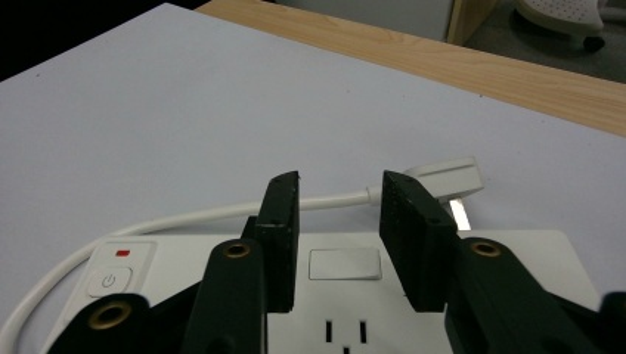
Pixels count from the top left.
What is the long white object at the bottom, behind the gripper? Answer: A power strip
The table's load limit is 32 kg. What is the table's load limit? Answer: 32 kg
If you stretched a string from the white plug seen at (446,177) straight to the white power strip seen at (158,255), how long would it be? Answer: 13.5cm
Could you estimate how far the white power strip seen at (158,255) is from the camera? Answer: 14.4cm
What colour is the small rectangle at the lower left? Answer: Red
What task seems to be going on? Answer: The gripper seems to be handling a plug at a power strip.
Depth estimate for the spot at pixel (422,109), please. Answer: 22.6cm
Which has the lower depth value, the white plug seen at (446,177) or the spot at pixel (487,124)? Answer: the white plug seen at (446,177)
